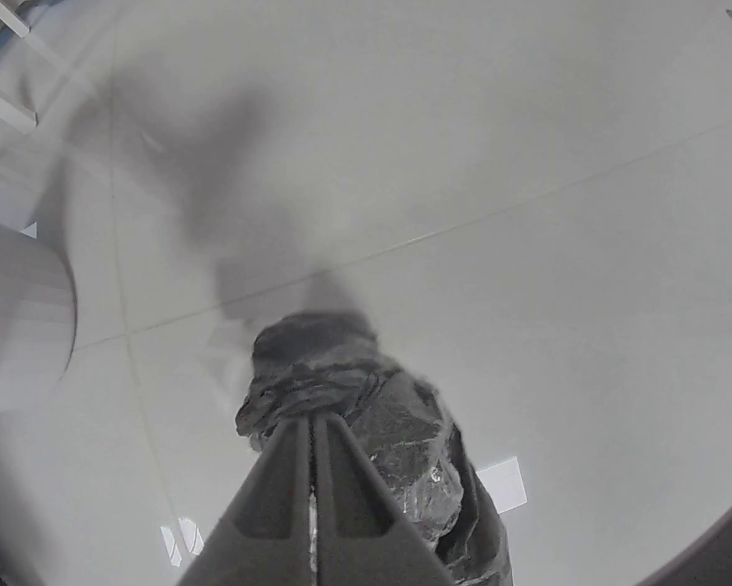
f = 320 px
<question>Depth estimate for pixel (x=39, y=60), please.</question>
<answer>Approx. 28.7 centimeters</answer>
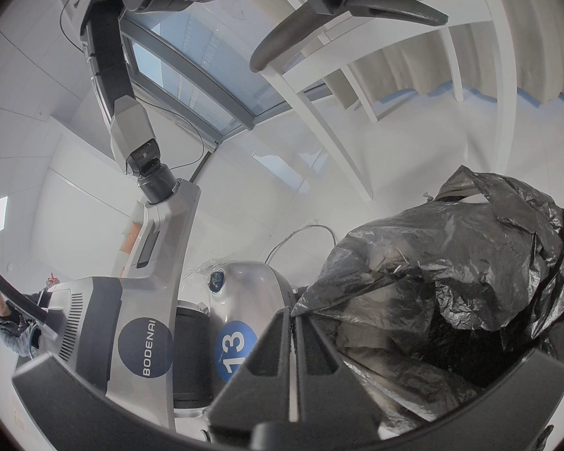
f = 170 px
<question>Depth estimate for pixel (x=315, y=266), please.</question>
<answer>Approx. 50.5 centimeters</answer>
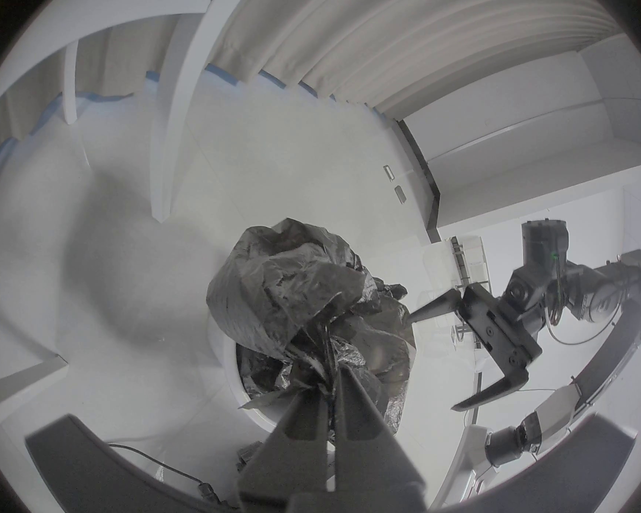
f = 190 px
<question>Depth estimate for pixel (x=466, y=226), please.</question>
<answer>Approx. 129.6 centimeters</answer>
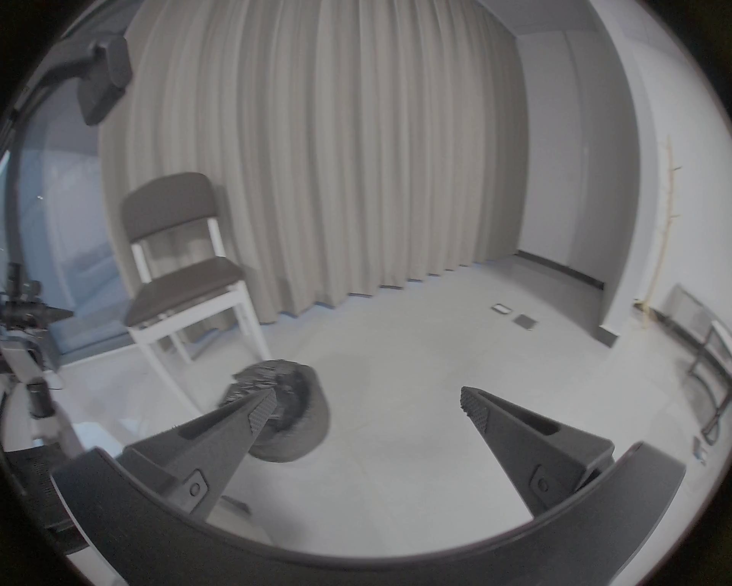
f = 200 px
<question>Depth estimate for pixel (x=325, y=407), please.</question>
<answer>Approx. 41.8 centimeters</answer>
